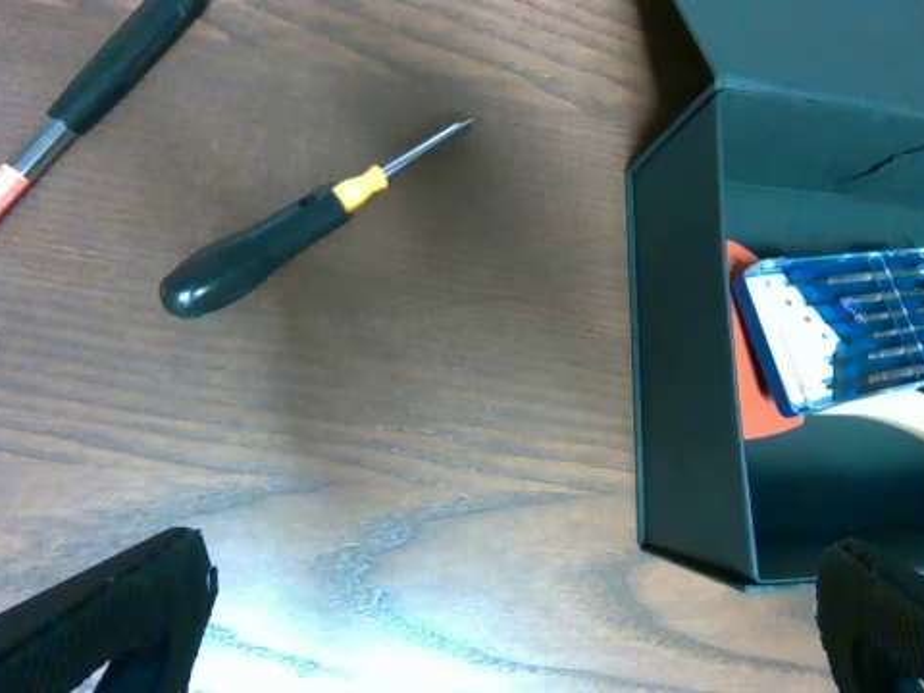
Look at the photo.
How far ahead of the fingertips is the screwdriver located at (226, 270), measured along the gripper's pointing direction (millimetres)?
I'd say 156 millimetres.
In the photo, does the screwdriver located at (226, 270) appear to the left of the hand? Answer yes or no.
Yes
